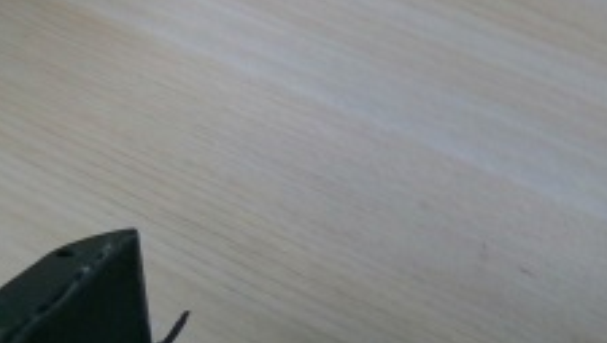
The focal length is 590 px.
How far back from the lens is the point at <22, 228>?
A. 30.8 cm
B. 62.4 cm
C. 126.4 cm
D. 15.2 cm
D
Say whether the point at <122, 244> is located less than 18 cm from the camera that shot this.
A. Yes
B. No
A
What's the length of the vector from the point at <424, 322> to the point at <22, 228>?
A. 54.6 cm
B. 31.0 cm
C. 10.0 cm
D. 17.6 cm
C
Measure the point at <503, 66> to the point at <346, 155>, straight line.
A. 19.1 cm
B. 2.2 cm
C. 4.5 cm
D. 9.3 cm
C
